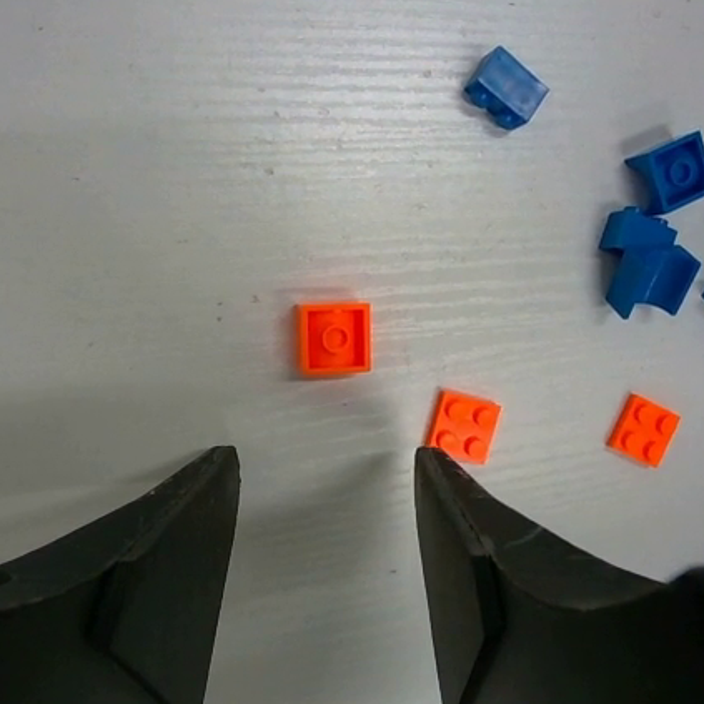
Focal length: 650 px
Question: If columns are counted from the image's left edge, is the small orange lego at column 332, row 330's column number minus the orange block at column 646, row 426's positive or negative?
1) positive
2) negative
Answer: 2)

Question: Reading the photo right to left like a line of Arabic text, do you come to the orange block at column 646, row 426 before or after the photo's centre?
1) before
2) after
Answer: 1)

